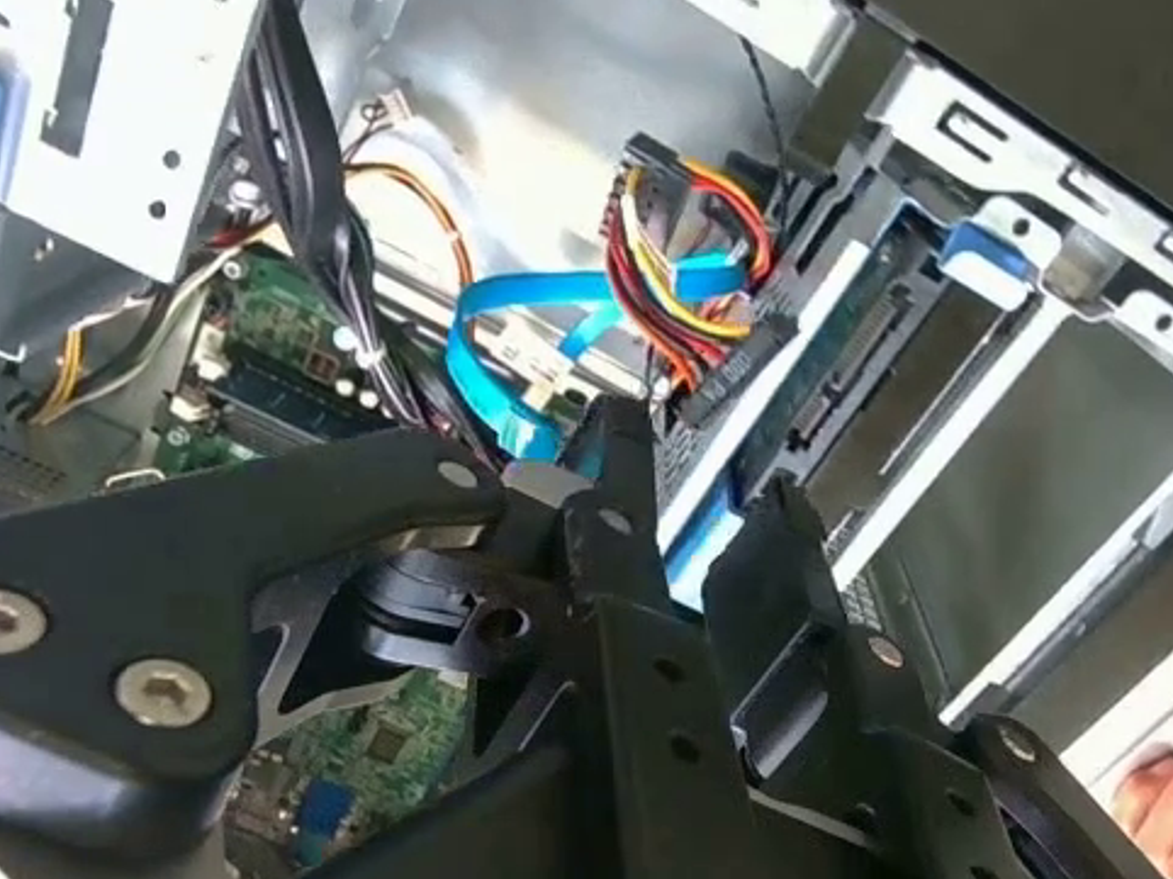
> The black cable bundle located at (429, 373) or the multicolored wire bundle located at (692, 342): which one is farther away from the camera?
the black cable bundle
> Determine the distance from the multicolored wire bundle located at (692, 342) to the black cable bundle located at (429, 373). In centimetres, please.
13 cm
